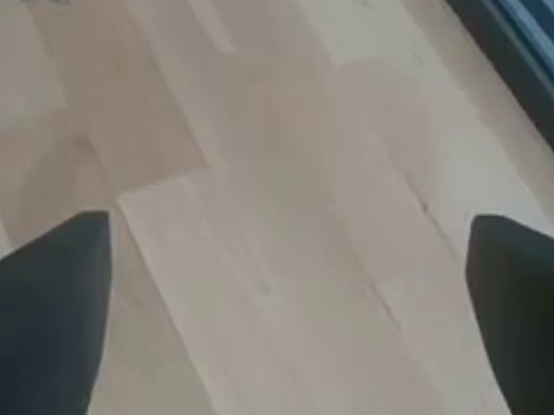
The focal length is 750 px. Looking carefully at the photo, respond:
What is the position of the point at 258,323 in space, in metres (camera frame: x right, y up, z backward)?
(-0.008, -0.046, -0.316)

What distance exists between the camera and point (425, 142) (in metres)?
0.392

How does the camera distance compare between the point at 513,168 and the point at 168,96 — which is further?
the point at 513,168

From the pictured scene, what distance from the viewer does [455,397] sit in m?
0.333

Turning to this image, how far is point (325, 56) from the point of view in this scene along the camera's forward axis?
394 millimetres

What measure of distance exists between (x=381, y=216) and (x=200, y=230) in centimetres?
8.9

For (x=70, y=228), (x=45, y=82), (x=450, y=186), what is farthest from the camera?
(x=450, y=186)

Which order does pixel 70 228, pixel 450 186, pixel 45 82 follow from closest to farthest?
pixel 70 228 < pixel 45 82 < pixel 450 186

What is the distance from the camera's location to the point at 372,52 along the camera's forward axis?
40.8 centimetres

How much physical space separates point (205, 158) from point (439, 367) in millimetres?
135

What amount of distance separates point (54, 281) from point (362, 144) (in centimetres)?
30.0

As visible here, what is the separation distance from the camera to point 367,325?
13.13 inches

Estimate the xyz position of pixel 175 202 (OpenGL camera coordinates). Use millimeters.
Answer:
(-44, 2, -326)

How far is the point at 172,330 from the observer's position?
0.302 m

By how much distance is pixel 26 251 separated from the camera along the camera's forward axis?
0.092 metres

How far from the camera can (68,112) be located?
0.328 meters

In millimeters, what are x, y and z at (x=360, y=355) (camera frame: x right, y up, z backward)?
(34, -61, -326)

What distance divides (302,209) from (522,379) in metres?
0.253

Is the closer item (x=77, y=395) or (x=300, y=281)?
(x=77, y=395)

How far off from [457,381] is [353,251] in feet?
0.228

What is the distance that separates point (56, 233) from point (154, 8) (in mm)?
291

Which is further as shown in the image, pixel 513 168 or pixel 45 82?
pixel 513 168

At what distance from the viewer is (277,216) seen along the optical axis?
341mm
